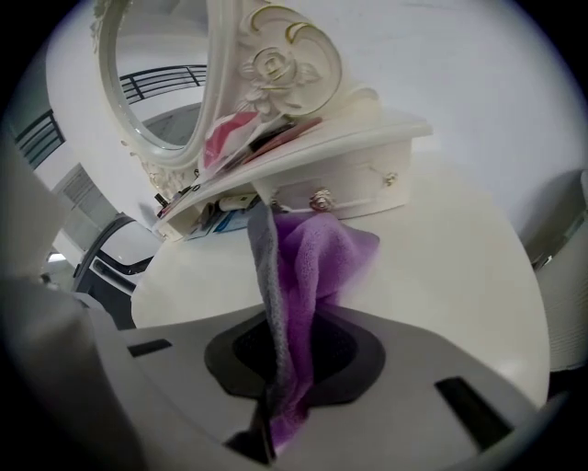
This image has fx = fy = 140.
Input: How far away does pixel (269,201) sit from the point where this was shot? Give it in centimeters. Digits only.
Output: 17.1
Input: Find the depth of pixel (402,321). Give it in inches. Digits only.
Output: 3.0
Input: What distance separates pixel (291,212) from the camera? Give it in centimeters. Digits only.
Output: 16.8
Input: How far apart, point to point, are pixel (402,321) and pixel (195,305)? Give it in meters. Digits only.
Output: 0.251
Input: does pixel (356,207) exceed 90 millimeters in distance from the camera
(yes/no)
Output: yes
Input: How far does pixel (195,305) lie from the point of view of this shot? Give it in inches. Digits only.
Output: 6.7
